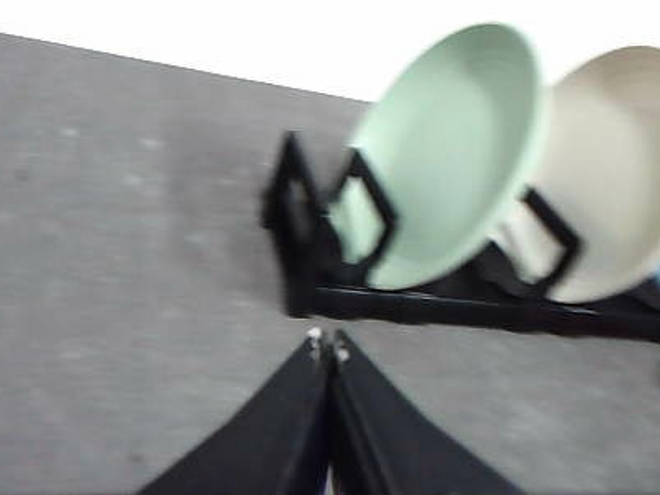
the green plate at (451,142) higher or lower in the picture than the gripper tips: Higher.
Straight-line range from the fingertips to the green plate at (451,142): 41 cm.
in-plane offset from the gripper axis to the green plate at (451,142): Right: 9 cm, then down: 7 cm.
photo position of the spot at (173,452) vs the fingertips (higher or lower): Lower.
